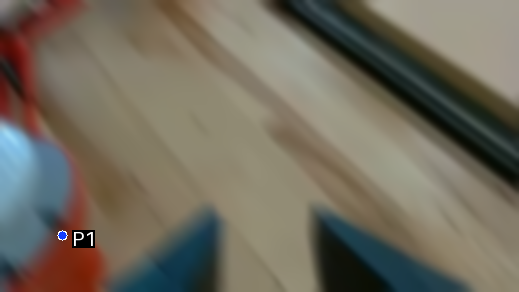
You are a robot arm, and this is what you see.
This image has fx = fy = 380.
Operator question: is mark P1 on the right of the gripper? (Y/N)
N

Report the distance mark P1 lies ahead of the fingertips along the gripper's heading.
0.087 metres

